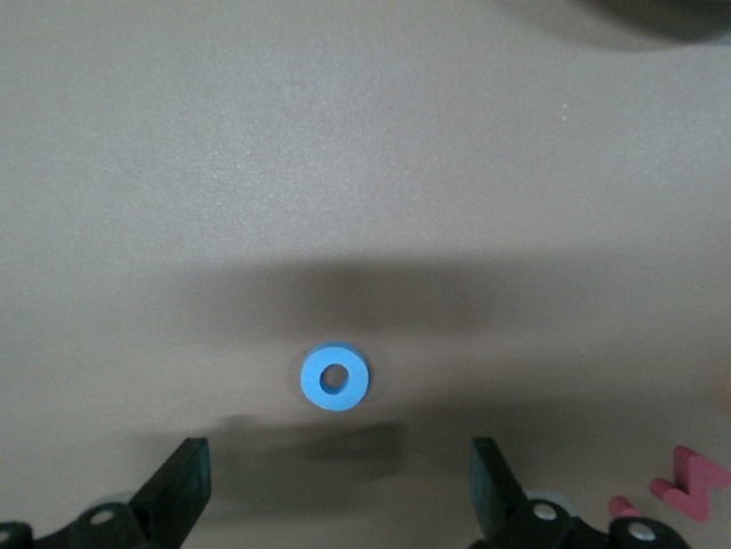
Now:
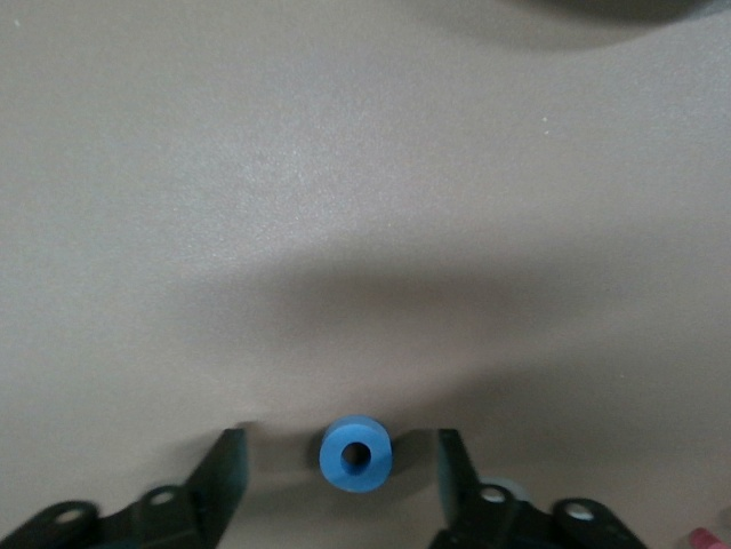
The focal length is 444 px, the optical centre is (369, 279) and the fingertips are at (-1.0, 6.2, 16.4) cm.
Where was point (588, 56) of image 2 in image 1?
[615, 58]
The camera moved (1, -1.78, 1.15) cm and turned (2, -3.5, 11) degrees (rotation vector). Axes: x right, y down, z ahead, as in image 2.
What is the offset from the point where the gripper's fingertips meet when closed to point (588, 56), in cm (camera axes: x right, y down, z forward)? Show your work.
Match in image 1: (615, 58)
Lens distortion: small
Without the rotation = (615, 58) rotated by (-2, 3.5, -11) degrees = (600, 24)
Parallax in y = 24 - 56 = -32 px
Pixels from centre = 24 - 279 = -255 px
Depth = (focal length · move down - pixels from centre · move ahead) / parallax = (444 · (-1.78) - (-255) · 1.15) / (-32) = (-790.32 - (-293.25)) / (-32) = -497.07 / (-32) = 15.5 cm
Right of the camera ≈ 7.8 cm
Down from the camera ≈ -7.9 cm
From the fingertips = (right, down, depth) - fingertips = (7.8, -7.9, 15.5) - (-1.0, 6.2, 16.4) = (8.8, -14.1, -0.9) cm
If I closed now, would that point be between the fingertips? no
